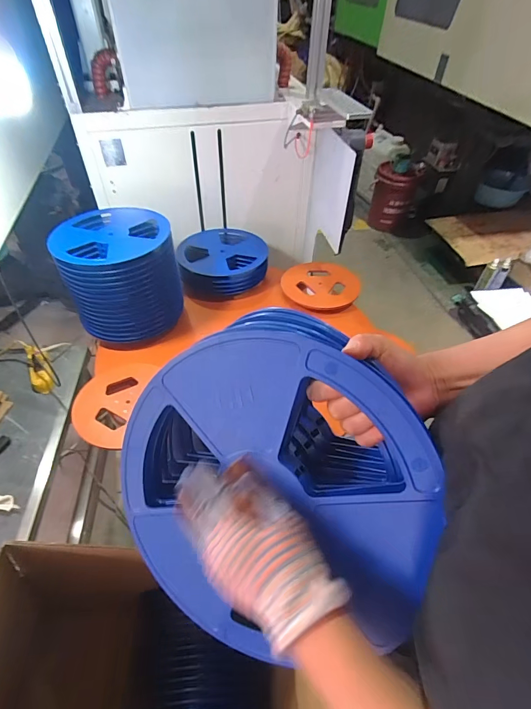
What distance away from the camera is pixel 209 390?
352mm

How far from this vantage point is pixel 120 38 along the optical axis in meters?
1.186

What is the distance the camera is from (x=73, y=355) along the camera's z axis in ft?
3.739

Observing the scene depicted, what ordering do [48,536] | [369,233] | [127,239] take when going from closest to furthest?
[127,239] < [48,536] < [369,233]

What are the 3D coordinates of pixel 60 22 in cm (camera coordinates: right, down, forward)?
(-55.2, -88.3, 105.6)

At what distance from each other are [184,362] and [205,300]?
92.8 centimetres

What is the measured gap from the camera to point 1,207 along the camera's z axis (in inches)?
62.36

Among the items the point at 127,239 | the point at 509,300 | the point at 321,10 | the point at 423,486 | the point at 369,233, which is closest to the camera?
the point at 423,486

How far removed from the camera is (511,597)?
0.592ft

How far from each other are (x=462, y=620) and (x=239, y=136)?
4.630 feet

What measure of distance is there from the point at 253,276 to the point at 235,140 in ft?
1.511

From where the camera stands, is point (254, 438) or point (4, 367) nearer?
point (254, 438)

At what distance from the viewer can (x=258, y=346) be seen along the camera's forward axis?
327 millimetres

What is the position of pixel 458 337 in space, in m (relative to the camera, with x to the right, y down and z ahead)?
(1.021, -0.077, 2.022)

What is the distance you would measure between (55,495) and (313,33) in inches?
84.82

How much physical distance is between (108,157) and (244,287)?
575 millimetres

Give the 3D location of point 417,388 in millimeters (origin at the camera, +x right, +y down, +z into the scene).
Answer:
(138, 33, 340)

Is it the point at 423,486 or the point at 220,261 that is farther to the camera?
the point at 220,261

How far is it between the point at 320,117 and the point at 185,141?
0.435 metres

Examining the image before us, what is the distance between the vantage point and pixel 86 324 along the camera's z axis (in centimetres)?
105.2

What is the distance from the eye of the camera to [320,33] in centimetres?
171.7

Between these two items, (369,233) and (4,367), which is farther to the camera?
(369,233)

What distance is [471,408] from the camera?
0.267 meters
